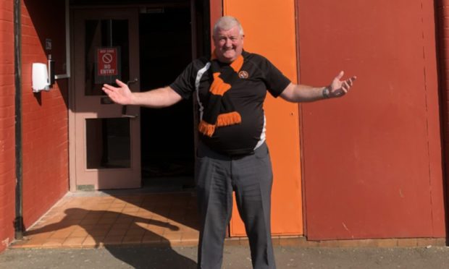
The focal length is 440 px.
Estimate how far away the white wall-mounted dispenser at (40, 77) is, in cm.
452.0
